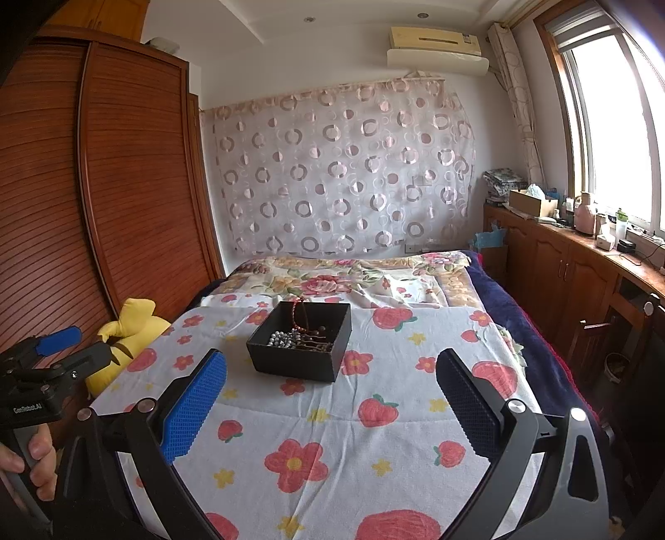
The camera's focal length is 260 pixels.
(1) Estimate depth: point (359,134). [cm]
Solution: 183.1 cm
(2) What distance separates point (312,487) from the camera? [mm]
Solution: 193 mm
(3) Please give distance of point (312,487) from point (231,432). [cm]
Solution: 12.6 cm
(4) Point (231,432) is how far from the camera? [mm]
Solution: 261 mm
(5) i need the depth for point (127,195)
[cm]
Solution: 75.6 cm
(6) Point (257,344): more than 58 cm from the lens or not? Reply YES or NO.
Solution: NO
